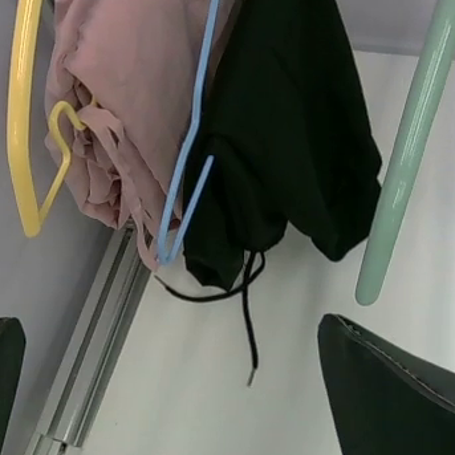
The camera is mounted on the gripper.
The gripper needs to line up with the black cloth seen at <284, 122>; what side-to-side move does that take (inches)? Positive means right. -> 3.2
For this frame, decide whether the end effector is aligned with the pink garment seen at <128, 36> to within 0.9 inches. -> No.
In the approach direction, what's the distance between the fingertips and the black cloth seen at <284, 122> (inches)? -> 9.2
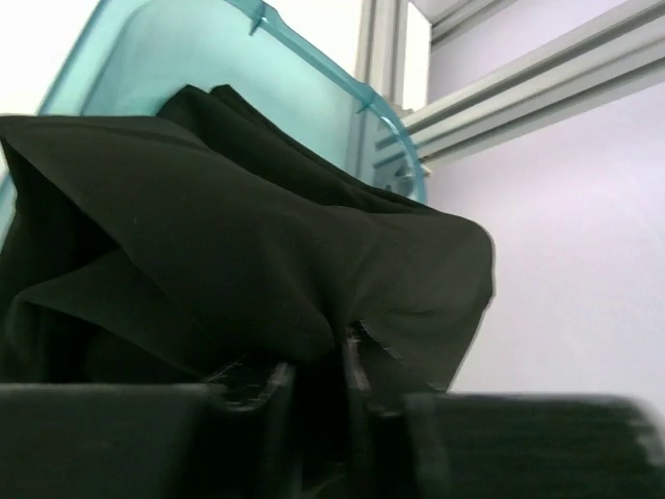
The gripper needs to line up with the teal bin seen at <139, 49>; what side-to-side move does that take (inches)? Use signs: + is right. -> -4.2
In the approach direction, what's the distance between the fingertips and the teal bin (inches)? -> 6.3
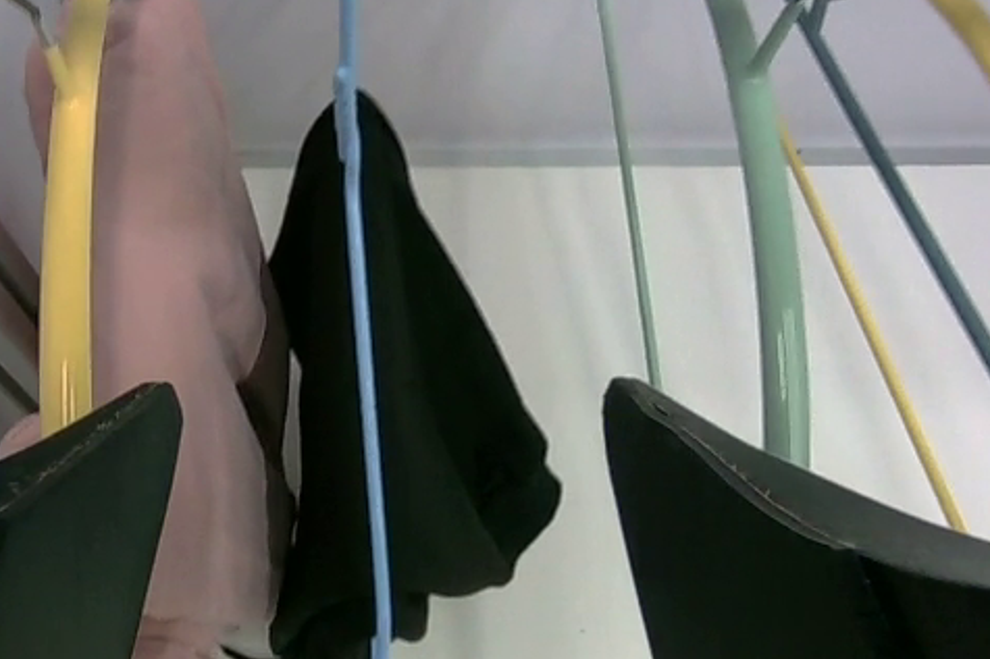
The gripper needs to line up with the black cloth seen at <439, 516>; what side-to-side move does that take (inches)? Use signs: + is right. -> 0.9
In the approach direction, what's the distance between the fingertips and the pink garment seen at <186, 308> (inches)? -> 4.2
